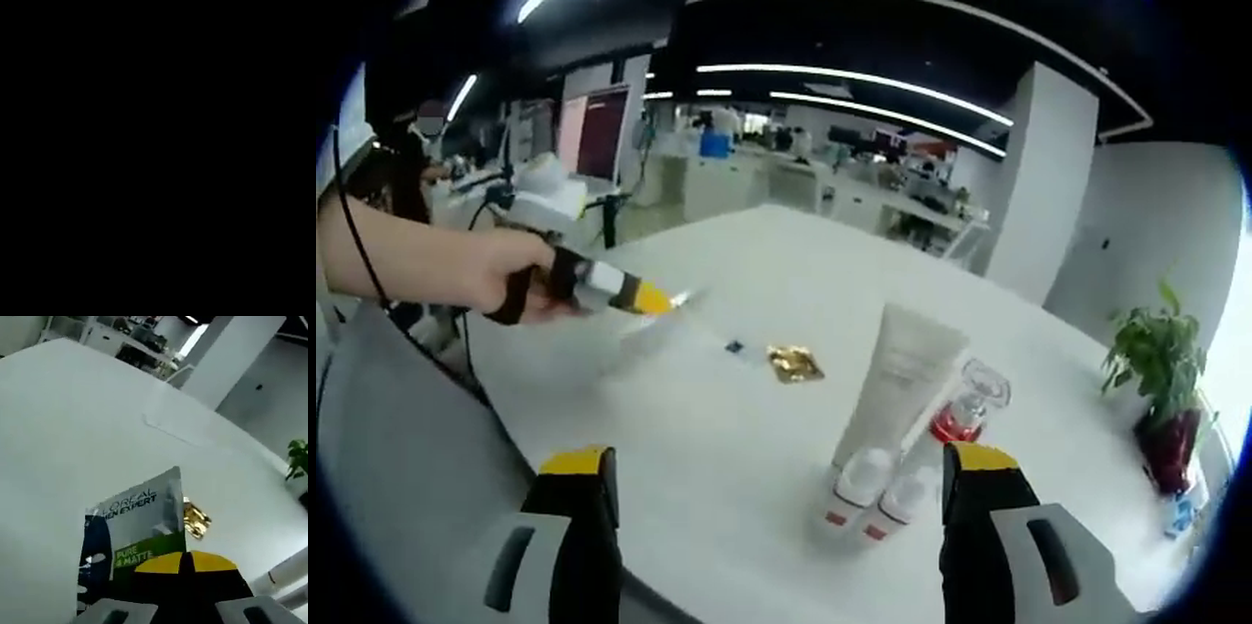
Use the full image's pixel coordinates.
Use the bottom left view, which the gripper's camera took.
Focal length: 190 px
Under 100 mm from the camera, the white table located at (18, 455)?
No

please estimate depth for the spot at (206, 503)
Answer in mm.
Maybe 349 mm.

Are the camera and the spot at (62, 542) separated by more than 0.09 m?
Yes

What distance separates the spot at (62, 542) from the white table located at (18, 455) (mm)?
approx 128 mm

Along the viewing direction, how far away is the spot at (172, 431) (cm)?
About 51.6 cm from the camera.

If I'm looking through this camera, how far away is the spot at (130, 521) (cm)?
Its depth is about 15.6 cm.

